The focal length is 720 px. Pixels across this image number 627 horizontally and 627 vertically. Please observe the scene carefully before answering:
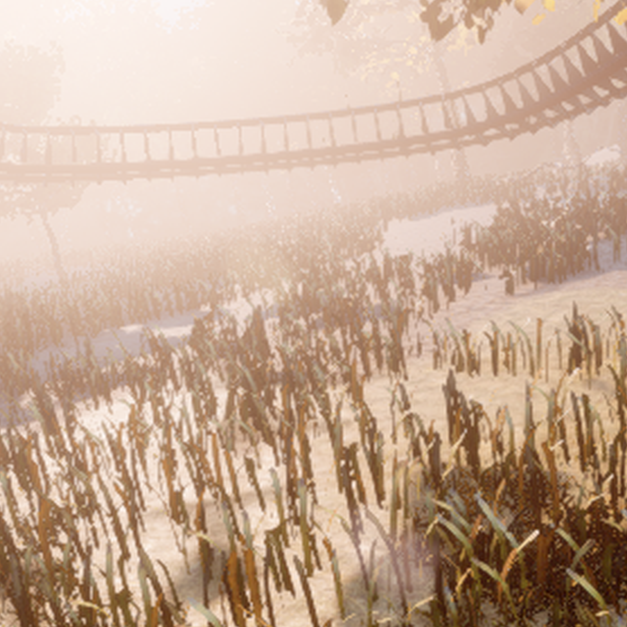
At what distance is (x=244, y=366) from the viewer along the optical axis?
1271 cm

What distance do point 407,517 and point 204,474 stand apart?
4.07m

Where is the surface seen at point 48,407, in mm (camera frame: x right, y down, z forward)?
(-4597, 1696, 12435)

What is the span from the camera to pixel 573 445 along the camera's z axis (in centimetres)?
995

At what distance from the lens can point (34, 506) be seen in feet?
35.5

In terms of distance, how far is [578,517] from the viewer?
746cm

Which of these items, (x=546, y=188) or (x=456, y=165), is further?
(x=456, y=165)

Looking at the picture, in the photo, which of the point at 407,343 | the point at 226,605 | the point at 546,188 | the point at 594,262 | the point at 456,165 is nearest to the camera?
the point at 226,605

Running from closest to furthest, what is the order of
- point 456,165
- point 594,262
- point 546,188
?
1. point 594,262
2. point 546,188
3. point 456,165

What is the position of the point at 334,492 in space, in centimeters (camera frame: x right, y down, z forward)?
(30, 252, 971)

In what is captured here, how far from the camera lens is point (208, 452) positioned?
1188 centimetres

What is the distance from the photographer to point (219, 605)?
24.7 feet

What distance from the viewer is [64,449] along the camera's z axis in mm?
11855

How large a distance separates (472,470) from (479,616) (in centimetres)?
302

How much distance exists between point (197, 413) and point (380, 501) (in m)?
5.77

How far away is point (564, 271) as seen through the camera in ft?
64.1

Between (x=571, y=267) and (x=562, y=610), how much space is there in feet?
50.4

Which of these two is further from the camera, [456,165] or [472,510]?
[456,165]

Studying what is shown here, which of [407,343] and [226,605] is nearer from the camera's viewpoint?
[226,605]

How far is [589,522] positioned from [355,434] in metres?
4.45

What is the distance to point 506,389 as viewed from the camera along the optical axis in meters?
12.6

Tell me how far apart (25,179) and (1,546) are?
22046mm

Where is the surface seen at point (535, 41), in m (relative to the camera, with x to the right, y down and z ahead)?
(15.35, -18.30, 52.18)
